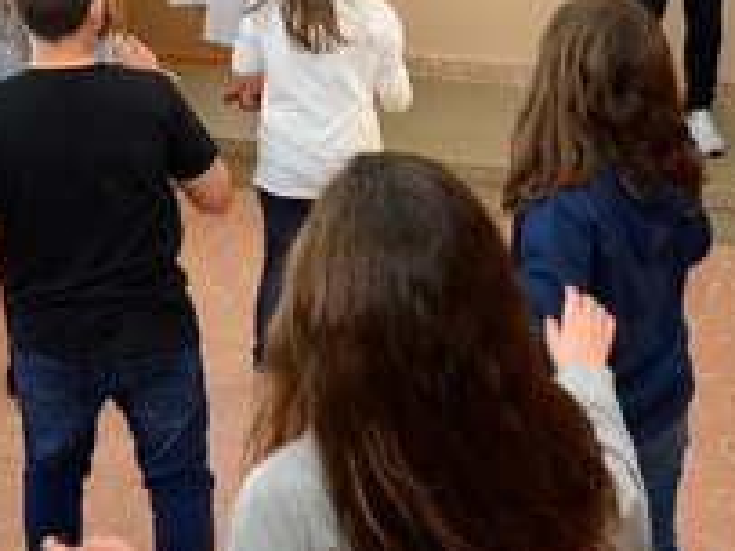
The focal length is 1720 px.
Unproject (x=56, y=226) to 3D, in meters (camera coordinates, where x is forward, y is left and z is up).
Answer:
(2.75, 0.50, 0.08)

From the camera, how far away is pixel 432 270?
1427mm

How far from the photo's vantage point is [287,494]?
147cm

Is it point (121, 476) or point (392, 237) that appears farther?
point (121, 476)

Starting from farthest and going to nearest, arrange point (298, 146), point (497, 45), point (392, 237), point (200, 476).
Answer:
point (497, 45)
point (298, 146)
point (200, 476)
point (392, 237)

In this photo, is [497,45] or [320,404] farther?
[497,45]

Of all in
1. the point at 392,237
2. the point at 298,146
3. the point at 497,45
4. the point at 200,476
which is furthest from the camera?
the point at 497,45

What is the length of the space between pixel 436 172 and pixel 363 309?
16cm

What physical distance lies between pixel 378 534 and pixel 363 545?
0.06ft

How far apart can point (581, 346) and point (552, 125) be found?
0.62 meters

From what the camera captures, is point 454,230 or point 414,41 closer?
point 454,230

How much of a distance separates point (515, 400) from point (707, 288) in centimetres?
357

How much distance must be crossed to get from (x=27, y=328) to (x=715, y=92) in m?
3.44

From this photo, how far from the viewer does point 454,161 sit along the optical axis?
18.2 ft

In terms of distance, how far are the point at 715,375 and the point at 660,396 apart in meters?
1.92

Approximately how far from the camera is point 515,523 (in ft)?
4.87

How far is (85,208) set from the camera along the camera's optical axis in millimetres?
2734

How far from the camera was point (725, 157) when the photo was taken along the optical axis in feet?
18.1

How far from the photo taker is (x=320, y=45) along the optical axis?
364 centimetres

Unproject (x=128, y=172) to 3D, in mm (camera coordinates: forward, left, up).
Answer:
(2725, 379, 164)

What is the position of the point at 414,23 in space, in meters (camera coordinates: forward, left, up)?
(6.30, -0.17, 0.93)

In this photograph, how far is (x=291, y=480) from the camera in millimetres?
1470

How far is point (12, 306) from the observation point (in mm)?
2894
